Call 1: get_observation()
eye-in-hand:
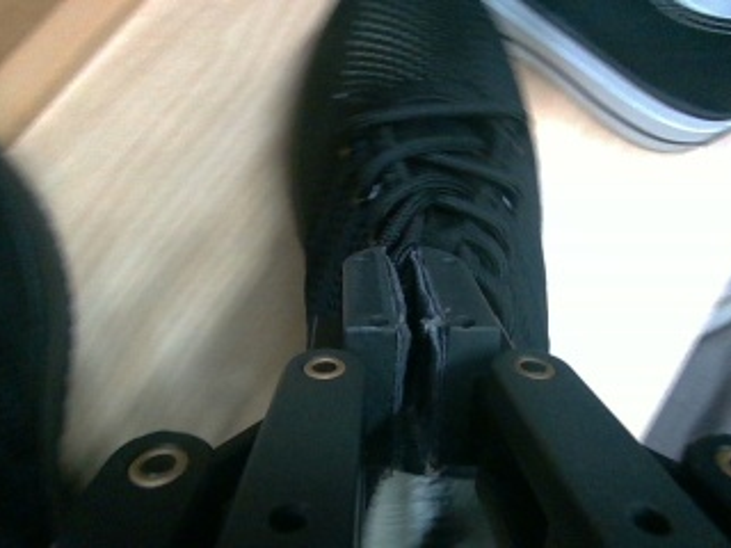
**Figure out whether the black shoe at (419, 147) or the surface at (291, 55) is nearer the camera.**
the black shoe at (419, 147)

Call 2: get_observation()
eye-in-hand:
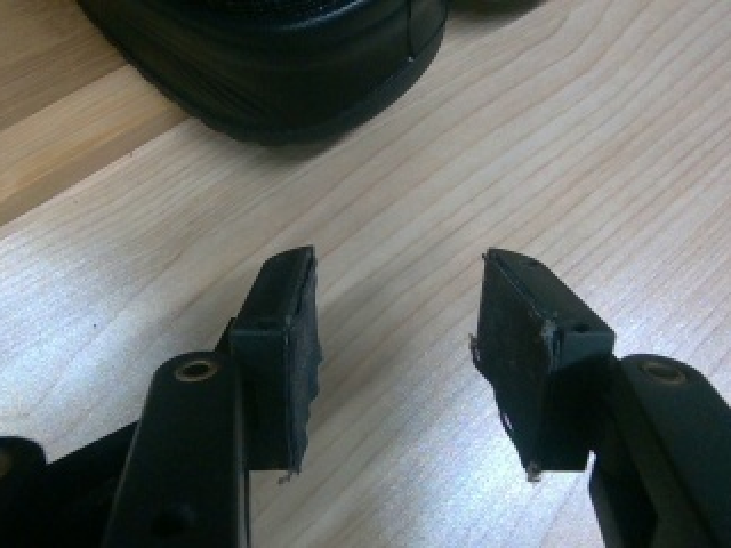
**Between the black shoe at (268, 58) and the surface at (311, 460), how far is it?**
103 mm

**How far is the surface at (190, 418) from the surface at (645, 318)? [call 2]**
145 mm

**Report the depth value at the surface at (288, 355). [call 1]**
208 mm

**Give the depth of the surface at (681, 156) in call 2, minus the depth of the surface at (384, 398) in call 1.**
90 mm

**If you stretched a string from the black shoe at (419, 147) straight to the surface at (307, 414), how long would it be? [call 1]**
127 mm

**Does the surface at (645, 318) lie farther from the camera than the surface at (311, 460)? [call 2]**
yes

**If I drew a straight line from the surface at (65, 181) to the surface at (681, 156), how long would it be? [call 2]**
202 mm

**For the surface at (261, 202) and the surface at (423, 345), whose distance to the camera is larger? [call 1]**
the surface at (261, 202)

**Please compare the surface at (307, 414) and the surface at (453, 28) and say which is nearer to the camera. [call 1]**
the surface at (307, 414)

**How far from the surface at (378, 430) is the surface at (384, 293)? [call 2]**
39 mm

